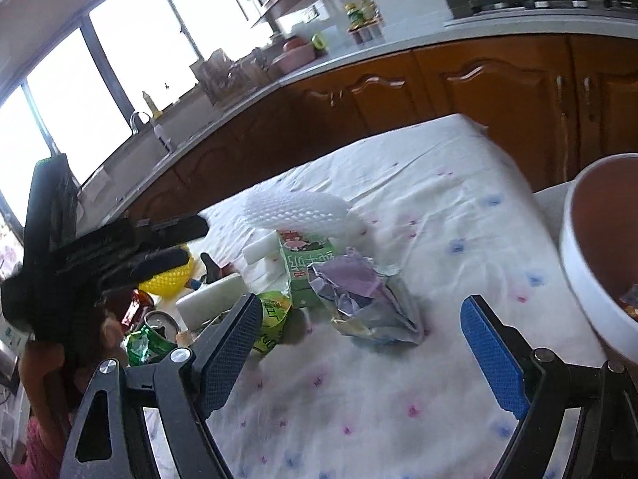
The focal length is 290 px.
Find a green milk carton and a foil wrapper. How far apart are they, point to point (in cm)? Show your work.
Green milk carton: at (300, 248), depth ≈ 25.9 cm
Foil wrapper: at (367, 298), depth ≈ 17.6 cm
Gap in the image plane ≈ 6.3 cm
Depth gap = 25.9 - 17.6 = 8.3 cm
Straight-line distance = sqrt(gap in the image plane^2 + depth gap^2) = sqrt(6.3^2 + 8.3^2) = 10.4 cm
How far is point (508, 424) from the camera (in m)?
0.12
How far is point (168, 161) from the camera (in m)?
1.18
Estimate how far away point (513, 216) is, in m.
0.23
